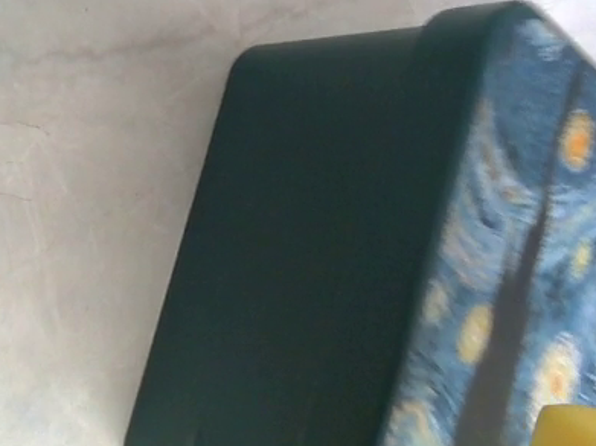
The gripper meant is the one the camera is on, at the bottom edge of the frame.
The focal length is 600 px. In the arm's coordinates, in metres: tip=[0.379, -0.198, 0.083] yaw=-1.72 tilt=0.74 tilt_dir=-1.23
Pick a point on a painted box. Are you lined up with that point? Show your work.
Painted box: at (310, 300)
Where the gripper would land, going straight down: (59, 334)
Error right in the image ≈ 0.028 m
Error up in the image ≈ 0.014 m
Image right, in the arm's axes = (cos(yaw), sin(yaw)) = (cos(-1.72), sin(-1.72)) = (-0.149, -0.989)
Image up, in the arm's axes = (-sin(yaw), cos(yaw)) = (0.989, -0.149)
Move = error right × image right + error up × image up = 0.028 × (-0.149, -0.989) + 0.014 × (0.989, -0.149) = (0.010, -0.030) m
Goal = tip + move = (0.379, -0.198) + (0.010, -0.030) = (0.389, -0.228) m
Distance to move = √(0.010² + (-0.030)²) = 0.032 m
Lined up (within 0.02 m)? 0.032 ≥ 0.02, so no
